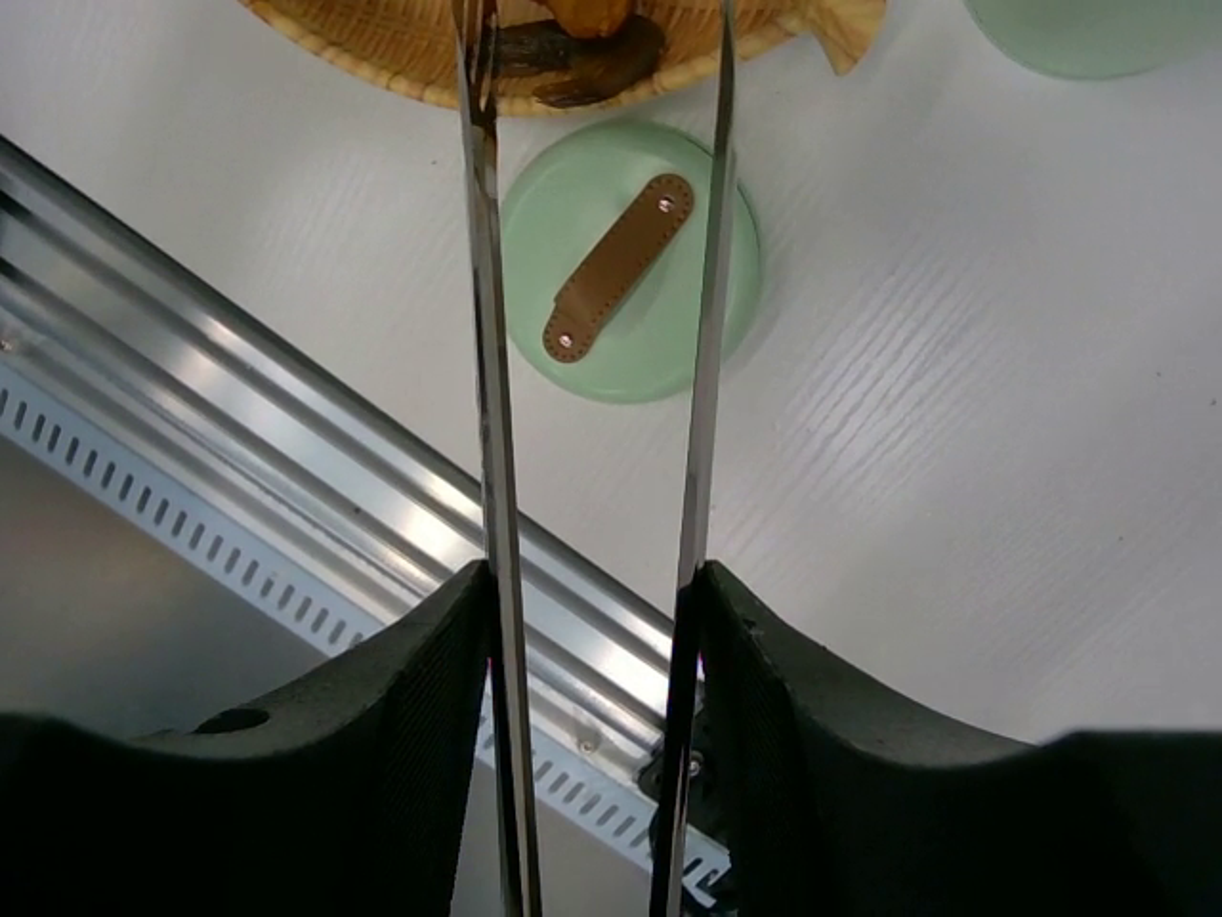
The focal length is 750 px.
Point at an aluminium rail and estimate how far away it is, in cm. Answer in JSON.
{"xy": [287, 384], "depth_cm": 35.0}
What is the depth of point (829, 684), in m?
0.085
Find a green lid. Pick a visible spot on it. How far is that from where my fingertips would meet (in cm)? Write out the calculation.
Where the fingertips would meet: pixel (591, 566), depth ≈ 14.9 cm
Green lid: pixel (631, 258), depth ≈ 27.0 cm
Forward = object depth - fingertip depth = 27.0 - 14.9 = 12.1 cm
Right of the fingertips ≈ 1.1 cm
Down from the fingertips ≈ -9.4 cm
Distance = sqrt(forward^2 + right^2 + down^2) = sqrt(12.1^2 + 1.1^2 + (-9.4)^2) = 15.4 cm
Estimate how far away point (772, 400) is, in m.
0.313
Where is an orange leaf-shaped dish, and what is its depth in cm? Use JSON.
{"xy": [373, 35], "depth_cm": 27.2}
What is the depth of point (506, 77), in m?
0.267
